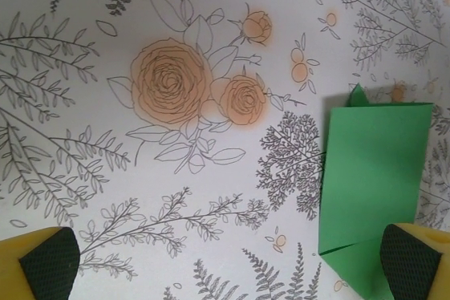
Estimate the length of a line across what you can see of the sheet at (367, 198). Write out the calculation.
True span ≈ 13.8 cm
Opposite edges: (354, 288), (382, 104)
Apparent span = √((382 − 354)² + (288 − 104)²) = 186 px
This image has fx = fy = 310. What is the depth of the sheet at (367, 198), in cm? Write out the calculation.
Depth = focal length × true span / apparent span = 310 × 13.8 / 186 = 23.0 cm
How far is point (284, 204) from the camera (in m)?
0.189
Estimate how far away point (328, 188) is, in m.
0.206
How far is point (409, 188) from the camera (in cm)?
24.9
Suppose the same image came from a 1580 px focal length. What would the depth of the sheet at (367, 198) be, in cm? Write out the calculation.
Depth = focal length × true span / apparent span = 1580 × 13.8 / 186 = 117.2 cm
